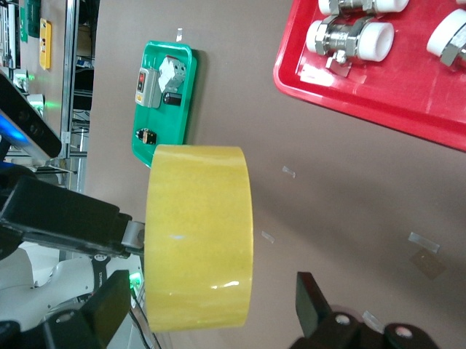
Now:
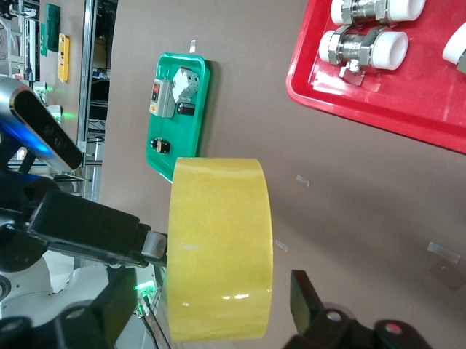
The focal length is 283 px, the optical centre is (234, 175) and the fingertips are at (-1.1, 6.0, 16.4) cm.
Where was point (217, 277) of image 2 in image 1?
[195, 265]
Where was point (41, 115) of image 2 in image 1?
[15, 101]
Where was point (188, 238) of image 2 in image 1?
[167, 226]
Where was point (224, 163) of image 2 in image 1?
[205, 150]
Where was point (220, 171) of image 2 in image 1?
[200, 158]
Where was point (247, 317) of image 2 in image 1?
[228, 306]
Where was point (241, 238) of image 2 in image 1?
[221, 226]
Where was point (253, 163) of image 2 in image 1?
[235, 151]
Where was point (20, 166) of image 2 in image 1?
out of view
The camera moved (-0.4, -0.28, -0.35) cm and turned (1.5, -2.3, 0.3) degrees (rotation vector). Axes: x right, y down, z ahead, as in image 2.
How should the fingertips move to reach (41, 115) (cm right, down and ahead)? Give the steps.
In image 1: (15, 101)
Lens distortion: small
Without the rotation = (15, 101) rotated by (-1.5, 2.3, -0.3) degrees = (34, 112)
Disparity in x = 34 - 41 = -7 px, too small to triangulate
Depth by eye ≈ 20.0 cm
Right of the camera ≈ -13.8 cm
Down from the camera ≈ -4.3 cm
From the fingertips = (right, down, depth) - fingertips = (-13.8, -4.3, 20.0) - (-1.1, 6.0, 16.4) = (-12.7, -10.3, 3.6) cm
Would closing now pinch that exact spot? no
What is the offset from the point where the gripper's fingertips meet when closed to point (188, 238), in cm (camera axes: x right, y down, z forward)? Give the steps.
In image 1: (167, 226)
Lens distortion: small
Without the rotation = (167, 226) rotated by (-1.5, 2.3, -0.3) degrees = (179, 234)
Disparity in x = 179 - 188 = -9 px, too small to triangulate
Depth by eye ≈ 14.5 cm
Right of the camera = (x - centre x) * depth / focal length = (188 - 234) * 14.5 / 283 = -2.4 cm
Down from the camera = (y - centre y) * depth / focal length = (238 - 175) * 14.5 / 283 = 3.2 cm
From the fingertips = (right, down, depth) - fingertips = (-2.4, 3.2, 14.5) - (-1.1, 6.0, 16.4) = (-1.3, -2.8, -1.9) cm
Would closing now pinch that exact spot? no
